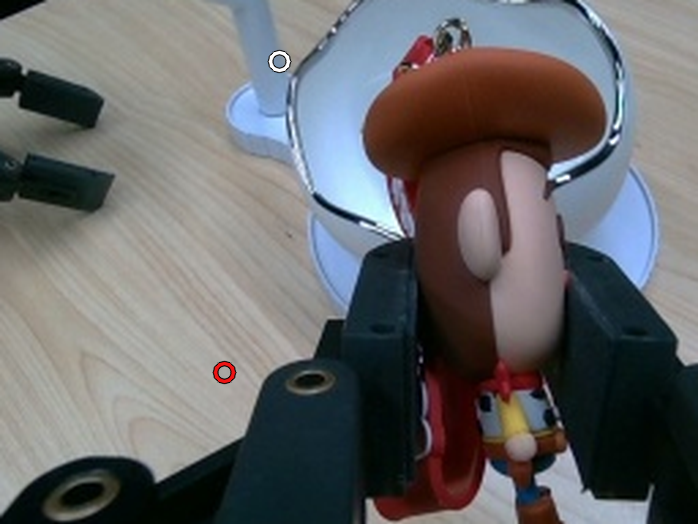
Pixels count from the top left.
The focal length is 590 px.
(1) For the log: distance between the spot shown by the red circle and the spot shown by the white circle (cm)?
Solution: Approximately 17.2 cm.
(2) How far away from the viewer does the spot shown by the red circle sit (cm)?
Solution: Approximately 26.8 cm.
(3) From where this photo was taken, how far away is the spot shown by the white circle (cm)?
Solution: Approximately 33.5 cm.
